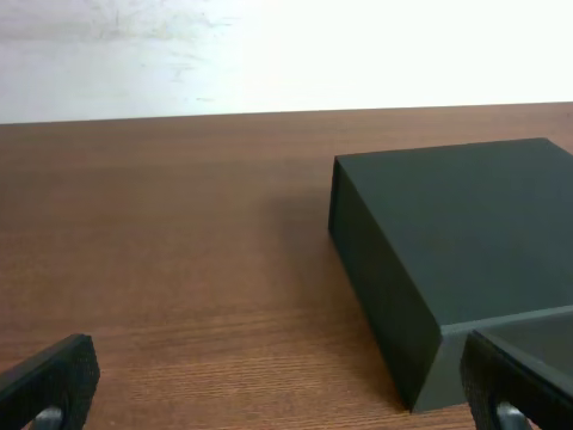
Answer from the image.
Is the separation between the point at (x=439, y=329) and the camera under 85 mm? Write 1 for yes and 0 for no.
Answer:
0
Checking: how far is the point at (x=201, y=79) from my camera right now, in millimeters?
Answer:
574
Which is the more distant of the point at (x=525, y=362) and the point at (x=297, y=100)?
Answer:
point at (x=297, y=100)
How far does the camera sit from the point at (x=537, y=405), in millimeters?
Answer:
69
Check which of the point at (x=521, y=337) and the point at (x=258, y=298) is farther from the camera.
Answer:
point at (x=258, y=298)
How distant is the point at (x=521, y=337) from the point at (x=297, y=100), in millimeters?
Answer:
484
